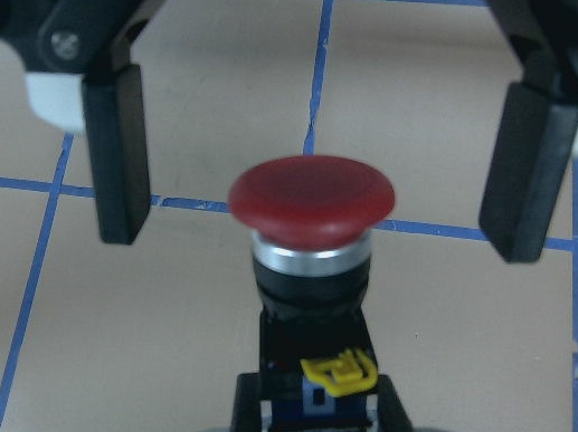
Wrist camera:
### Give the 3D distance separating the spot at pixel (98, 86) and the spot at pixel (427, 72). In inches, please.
17.8 inches

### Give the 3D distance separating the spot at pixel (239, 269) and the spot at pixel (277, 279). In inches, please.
13.4 inches

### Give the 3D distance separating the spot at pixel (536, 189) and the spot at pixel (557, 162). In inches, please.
0.3 inches

